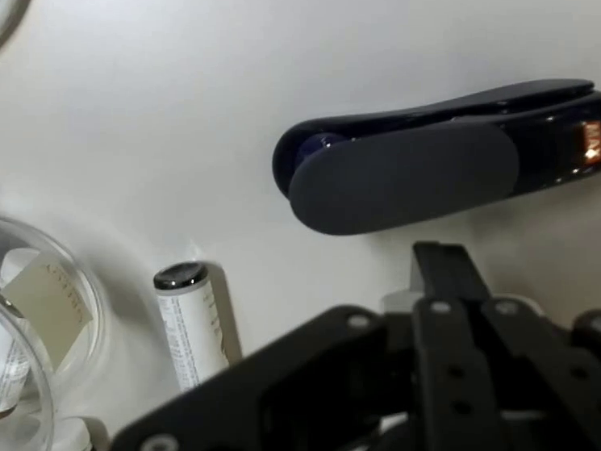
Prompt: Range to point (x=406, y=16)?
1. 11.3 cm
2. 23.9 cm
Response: 2

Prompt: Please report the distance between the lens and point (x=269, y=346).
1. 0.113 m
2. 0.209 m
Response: 1

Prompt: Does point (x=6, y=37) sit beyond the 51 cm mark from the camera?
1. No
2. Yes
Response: 1

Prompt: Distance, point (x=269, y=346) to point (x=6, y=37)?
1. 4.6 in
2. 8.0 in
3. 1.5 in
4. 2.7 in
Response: 2

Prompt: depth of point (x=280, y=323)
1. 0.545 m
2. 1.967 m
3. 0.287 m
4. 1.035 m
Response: 3

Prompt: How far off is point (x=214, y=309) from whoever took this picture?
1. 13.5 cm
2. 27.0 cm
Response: 2

